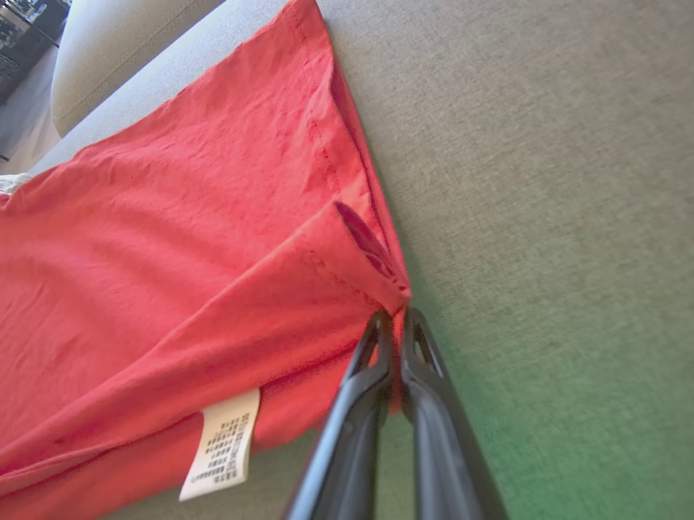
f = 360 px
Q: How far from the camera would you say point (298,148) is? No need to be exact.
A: 18 cm.
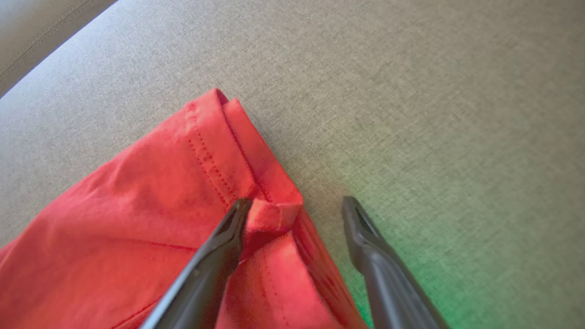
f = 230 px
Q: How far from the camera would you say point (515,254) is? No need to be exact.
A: 8 cm.
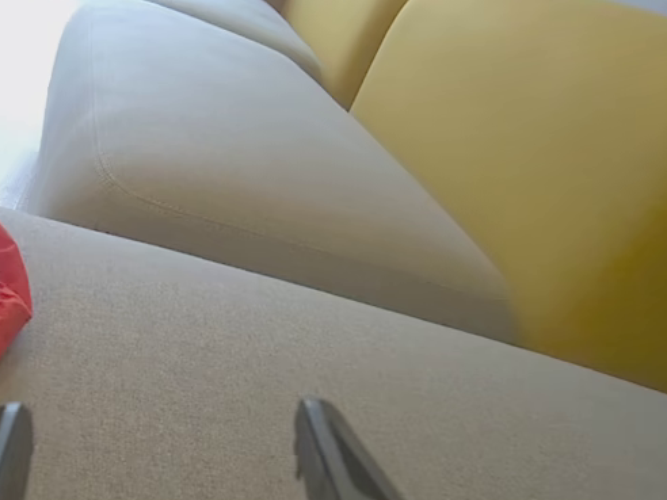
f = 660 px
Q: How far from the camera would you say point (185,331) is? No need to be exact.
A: 38 cm.
